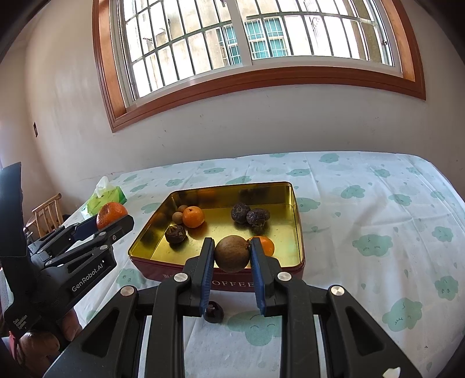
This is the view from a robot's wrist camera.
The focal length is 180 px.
Distance from camera: which is greater, the small orange seen at 192,215 or the small brown round fruit seen at 231,251?
The small orange.
Width of the small orange seen at 192,215 greater than 2 centimetres?
Yes.
Say the depth of the small dark fruit seen at 214,314. Roughly is fine.
About 16 centimetres from the camera.
The small brown round fruit seen at 231,251 to the small orange seen at 192,215, how far? Roughly is fine.
They're about 21 centimetres apart.
